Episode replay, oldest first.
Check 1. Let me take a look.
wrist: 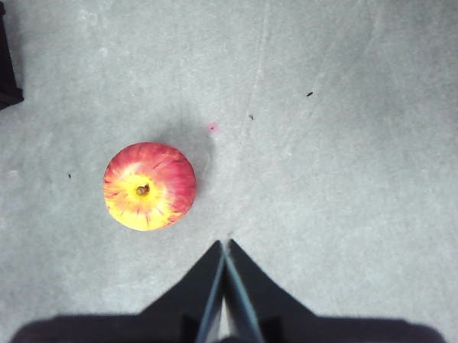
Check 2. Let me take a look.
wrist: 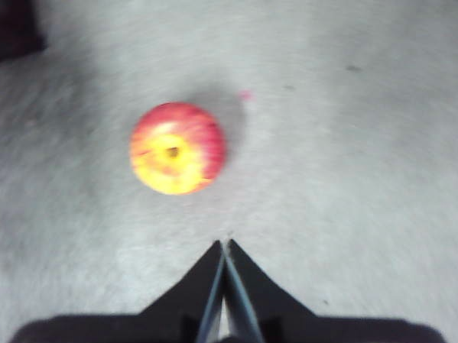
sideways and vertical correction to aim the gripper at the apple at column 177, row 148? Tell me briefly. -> I'd say 0.036 metres left and 0.002 metres up.
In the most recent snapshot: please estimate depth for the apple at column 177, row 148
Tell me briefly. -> I'd say 0.260 metres.
